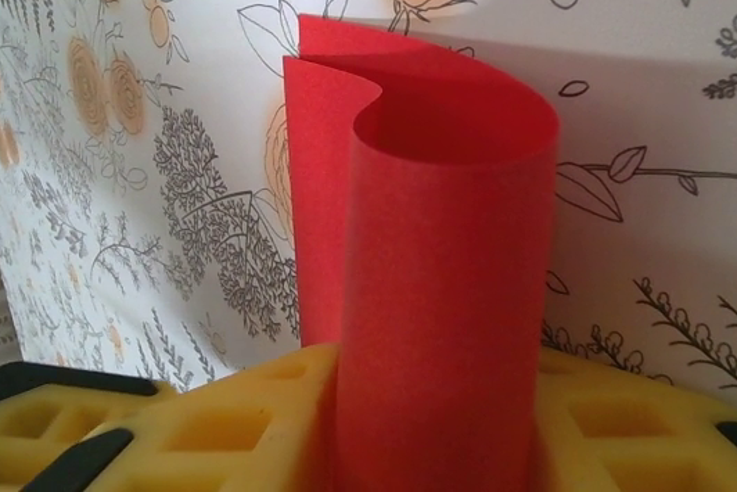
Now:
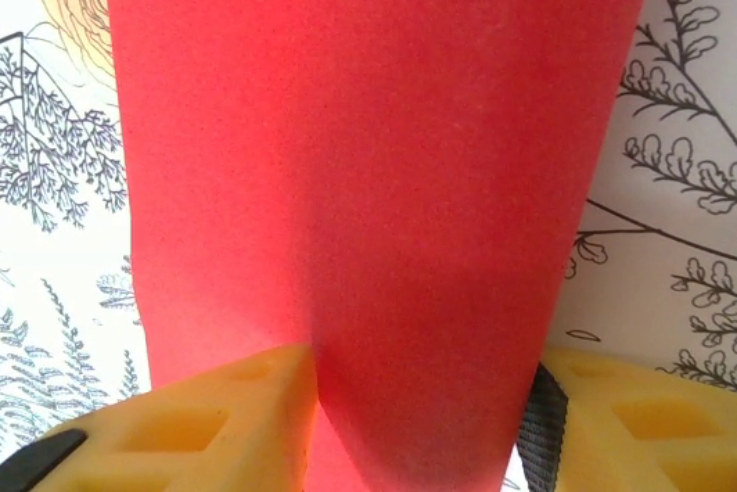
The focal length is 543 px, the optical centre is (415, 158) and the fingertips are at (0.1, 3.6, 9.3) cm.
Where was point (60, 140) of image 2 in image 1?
[267, 273]
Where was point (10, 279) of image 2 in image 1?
[224, 360]
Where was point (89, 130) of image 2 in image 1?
[286, 272]
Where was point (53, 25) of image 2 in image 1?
[271, 192]
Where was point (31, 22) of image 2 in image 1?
[258, 187]
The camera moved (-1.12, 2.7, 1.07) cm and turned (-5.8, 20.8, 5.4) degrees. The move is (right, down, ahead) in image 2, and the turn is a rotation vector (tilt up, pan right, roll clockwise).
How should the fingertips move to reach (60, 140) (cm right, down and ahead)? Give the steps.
Match in image 1: (267, 273)
Lens distortion: small
Without the rotation = (267, 273) rotated by (5.8, -20.8, -5.4) degrees = (38, 258)
Disparity in y = 258 − 140 = 118 px
Pixels from centre = 258 − 158 = 100 px
Depth = (focal length × move down − pixels from centre × move ahead) / disparity = (543 × 2.7 − 100 × 1.07) / 118 = (1466.1 − 107) / 118 = 1359.1 / 118 = 11.5 cm
Right of the camera = (x − centre x) × depth / focal length = (60 − 415) × 11.5 / 543 = -7.5 cm
Down from the camera = (y − centre y) × depth / focal length = (140 − 158) × 11.5 / 543 = -0.4 cm
Offset = (right, down, depth) − fingertips = (-7.5, -0.4, 11.5) − (0.1, 3.6, 9.3) = (-7.6, -4.0, 2.2) cm
Is that point where the fingertips would close? no
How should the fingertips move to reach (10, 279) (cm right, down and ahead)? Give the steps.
Match in image 1: (224, 360)
Lens distortion: small
Without the rotation = (224, 360) rotated by (5.8, -20.8, -5.4) degrees = (-6, 366)
Disparity in y = 366 − 279 = 87 px
Pixels from centre = 366 − 158 = 208 px
Depth = (focal length × move down − pixels from centre × move ahead) / disparity = (543 × 2.7 − 208 × 1.07) / 87 = (1466.1 − 222.56) / 87 = 1243.54 / 87 = 14.3 cm
Right of the camera ≈ -10.8 cm
Down from the camera ≈ 3.2 cm
Offset = (right, down, depth) − fingertips = (-10.8, 3.2, 14.3) − (0.1, 3.6, 9.3) = (-10.9, -0.4, 5.0) cm
Is that point where the fingertips would close? no
